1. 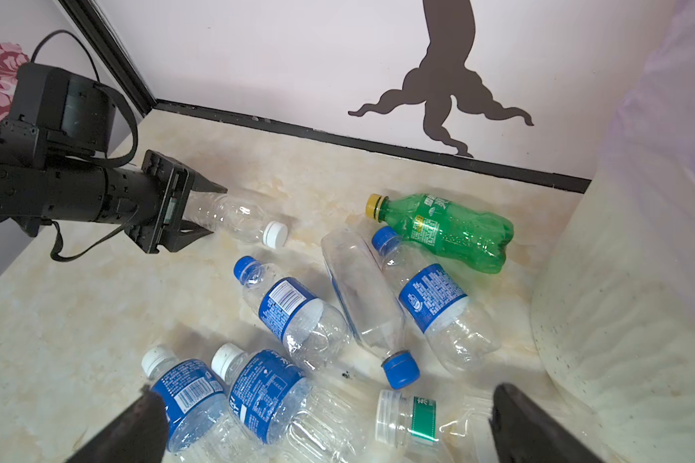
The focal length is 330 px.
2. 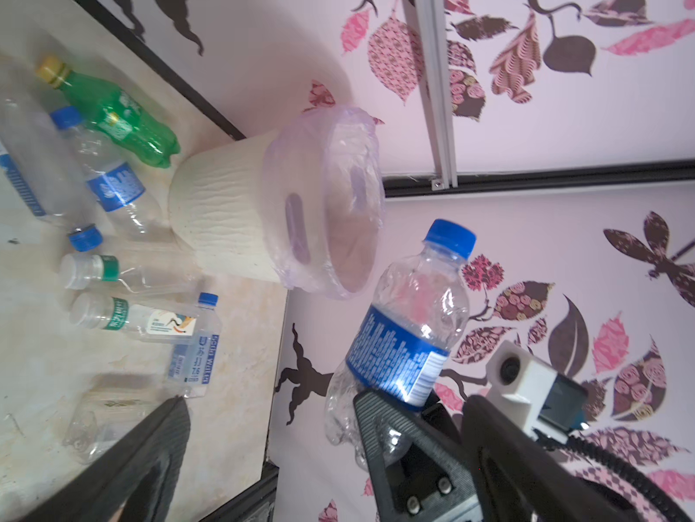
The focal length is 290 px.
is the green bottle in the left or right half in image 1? right
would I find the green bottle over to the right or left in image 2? left
